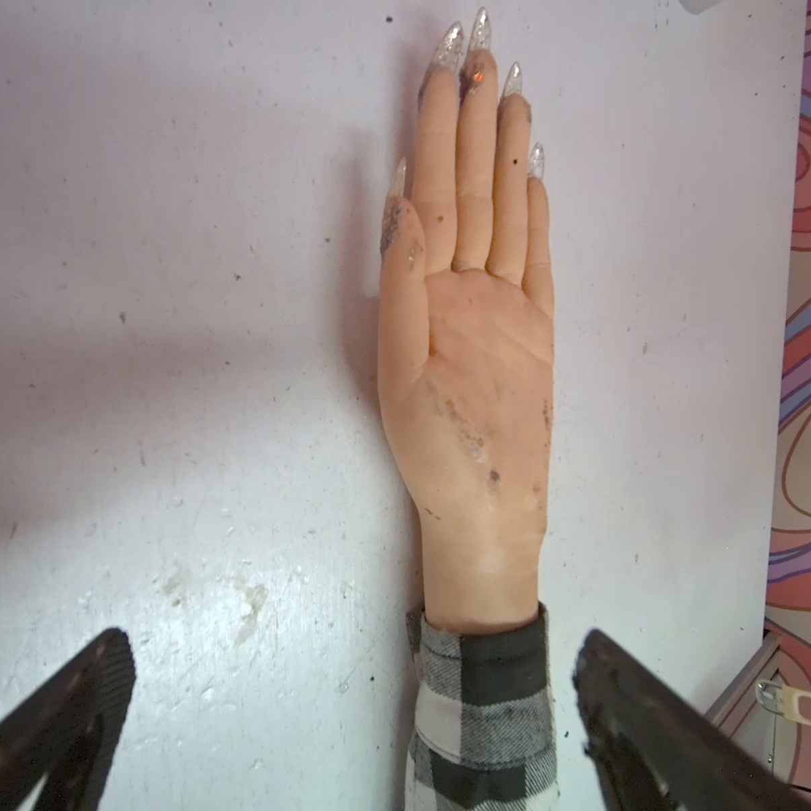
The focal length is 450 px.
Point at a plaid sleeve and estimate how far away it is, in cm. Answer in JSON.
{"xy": [482, 750], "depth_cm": 16.2}
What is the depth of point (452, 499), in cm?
15.7
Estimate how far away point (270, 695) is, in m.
0.16
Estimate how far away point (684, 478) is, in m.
0.35
